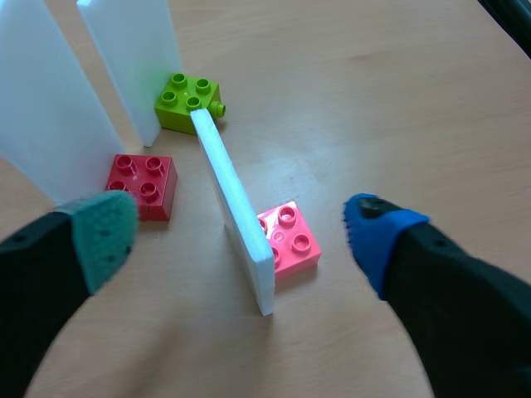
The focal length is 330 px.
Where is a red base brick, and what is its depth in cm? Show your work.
Pixel: (141, 186)
Endpoints: (139, 219), (142, 156)
Size in pixels = sqrt((142 - 139)^2 + (219 - 156)^2) = 63 px
Actual size ≈ 3.6 cm
Depth = focal length * actual size / size in pixels = 330 * 3.6 / 63 = 18.9 cm
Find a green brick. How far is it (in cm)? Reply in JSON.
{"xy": [188, 101], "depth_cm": 20.3}
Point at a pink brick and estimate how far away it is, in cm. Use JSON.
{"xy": [291, 240], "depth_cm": 16.1}
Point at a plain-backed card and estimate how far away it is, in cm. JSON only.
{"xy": [133, 59], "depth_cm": 16.8}
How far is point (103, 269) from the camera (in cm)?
10.4
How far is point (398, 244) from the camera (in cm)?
9.3
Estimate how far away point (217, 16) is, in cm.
28.1
